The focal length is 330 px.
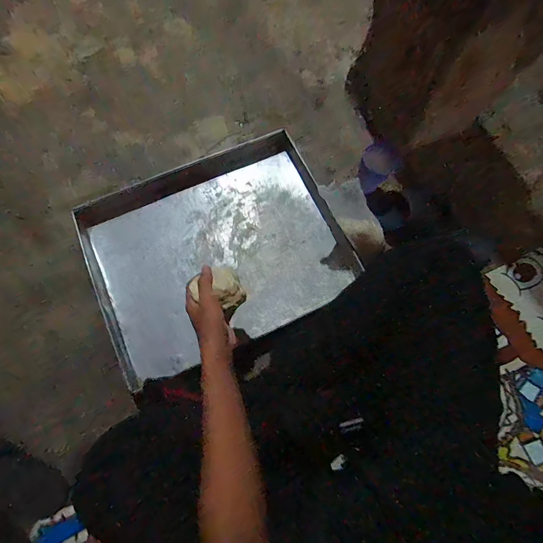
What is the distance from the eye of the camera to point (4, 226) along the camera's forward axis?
73.5 cm

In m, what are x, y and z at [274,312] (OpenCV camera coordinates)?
(0.007, 0.087, 0.695)

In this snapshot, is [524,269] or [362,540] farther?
[524,269]

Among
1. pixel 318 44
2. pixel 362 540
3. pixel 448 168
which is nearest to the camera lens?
pixel 362 540

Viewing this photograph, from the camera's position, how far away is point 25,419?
0.639 m

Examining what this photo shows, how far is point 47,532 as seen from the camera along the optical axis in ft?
1.831

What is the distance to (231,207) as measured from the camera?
759mm

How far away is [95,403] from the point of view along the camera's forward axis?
0.734 metres

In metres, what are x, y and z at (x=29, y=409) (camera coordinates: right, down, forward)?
(-0.488, 0.278, 0.658)

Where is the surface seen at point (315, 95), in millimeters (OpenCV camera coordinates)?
(113, -449, 836)

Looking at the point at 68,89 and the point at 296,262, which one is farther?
the point at 68,89

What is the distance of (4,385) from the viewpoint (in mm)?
656

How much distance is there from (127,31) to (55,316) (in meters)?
0.768

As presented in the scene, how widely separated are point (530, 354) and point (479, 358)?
145 mm

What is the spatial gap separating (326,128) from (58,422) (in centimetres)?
92.4

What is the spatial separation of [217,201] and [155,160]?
0.193 meters

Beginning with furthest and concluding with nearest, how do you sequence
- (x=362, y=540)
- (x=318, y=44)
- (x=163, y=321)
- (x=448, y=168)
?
(x=318, y=44) → (x=448, y=168) → (x=163, y=321) → (x=362, y=540)

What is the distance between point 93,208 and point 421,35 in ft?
2.392

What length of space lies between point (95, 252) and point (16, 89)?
0.473 m

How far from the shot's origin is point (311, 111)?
2.807ft

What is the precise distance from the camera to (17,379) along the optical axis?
67.9cm

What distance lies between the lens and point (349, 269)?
723 millimetres
